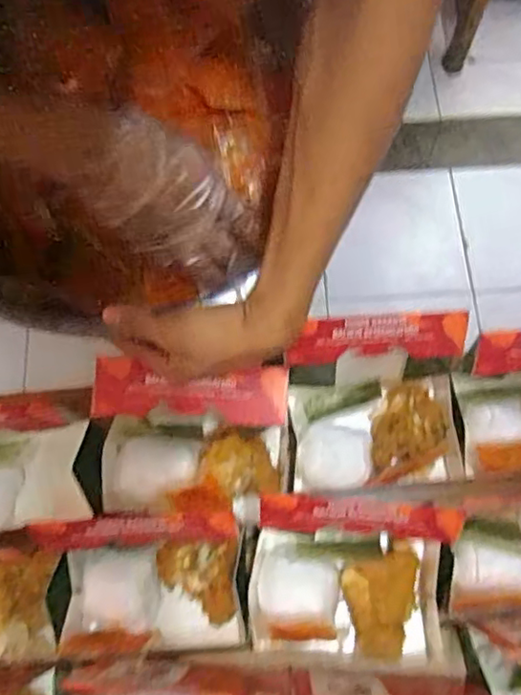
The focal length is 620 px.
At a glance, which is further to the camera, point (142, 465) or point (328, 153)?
point (142, 465)

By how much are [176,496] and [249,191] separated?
1.021 feet

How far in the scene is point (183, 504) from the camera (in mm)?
626

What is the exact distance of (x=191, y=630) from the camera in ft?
2.03

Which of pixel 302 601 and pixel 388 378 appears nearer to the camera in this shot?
pixel 302 601

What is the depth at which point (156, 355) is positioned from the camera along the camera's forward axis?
44.6 cm

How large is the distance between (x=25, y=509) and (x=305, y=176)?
0.49 meters

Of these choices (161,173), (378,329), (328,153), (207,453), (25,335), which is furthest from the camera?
(25,335)

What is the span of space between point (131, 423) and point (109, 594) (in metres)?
0.17

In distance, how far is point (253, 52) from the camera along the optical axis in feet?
1.82

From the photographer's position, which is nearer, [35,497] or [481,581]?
[481,581]

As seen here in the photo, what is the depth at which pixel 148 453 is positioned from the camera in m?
0.65

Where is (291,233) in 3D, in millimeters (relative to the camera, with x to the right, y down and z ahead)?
(20, -72, 393)

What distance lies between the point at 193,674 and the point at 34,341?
83.1 centimetres

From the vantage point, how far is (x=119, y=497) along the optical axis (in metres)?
0.63

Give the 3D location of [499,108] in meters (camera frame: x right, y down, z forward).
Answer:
(0.605, -0.604, 1.553)

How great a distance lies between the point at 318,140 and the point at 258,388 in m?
0.26

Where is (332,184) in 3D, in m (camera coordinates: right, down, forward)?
(0.043, -0.097, 0.369)

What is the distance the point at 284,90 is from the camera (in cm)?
55.3

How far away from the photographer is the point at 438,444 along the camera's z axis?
0.66 m

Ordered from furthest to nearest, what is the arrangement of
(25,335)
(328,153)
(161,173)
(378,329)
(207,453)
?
1. (25,335)
2. (207,453)
3. (378,329)
4. (161,173)
5. (328,153)

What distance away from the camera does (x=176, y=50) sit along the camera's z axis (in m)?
0.55

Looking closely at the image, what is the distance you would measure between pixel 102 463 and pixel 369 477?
0.907 ft
